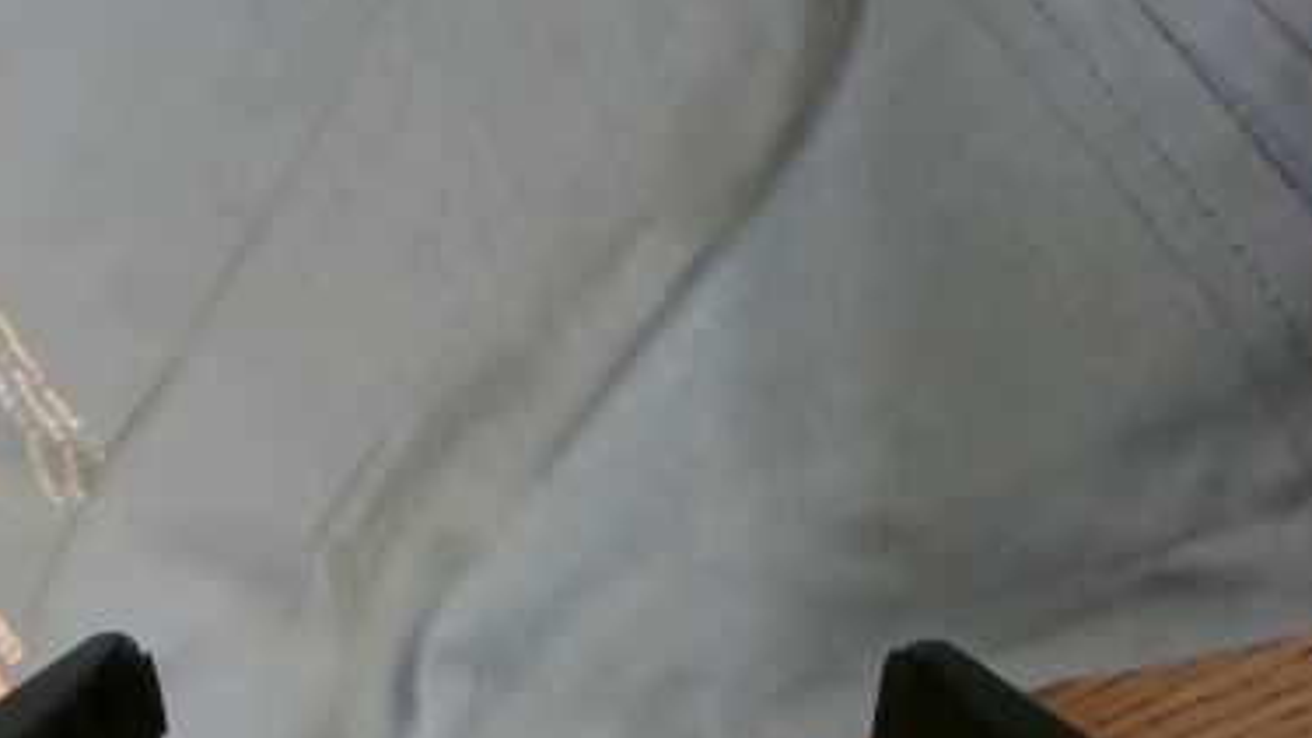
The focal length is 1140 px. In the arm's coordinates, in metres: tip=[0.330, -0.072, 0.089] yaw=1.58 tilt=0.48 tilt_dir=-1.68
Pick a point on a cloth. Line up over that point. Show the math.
Cloth: pixel (512, 201)
Where the gripper would land: (807, 303)
Gap right in the picture ≈ -0.052 m
Gap up in the picture ≈ 0.008 m
Picture right, in the arm's axes = (cos(yaw), sin(yaw)) = (cos(1.58), sin(1.58)) = (-0.009, 1.000)
Picture up, in the arm's axes = (-sin(yaw), cos(yaw)) = (-1.000, -0.009)
Move = gap right × picture right + gap up × picture up = -0.052 × (-0.009, 1.000) + 0.008 × (-1.000, -0.009) = (-0.008, -0.052) m
New position = tip + move = (0.330, -0.072) + (-0.008, -0.052) = (0.322, -0.124) m
Distance to move = √((-0.008)² + (-0.052)²) = 0.053 m
Already lined up (within 0.02 m)? 0.053 ≥ 0.02, so no
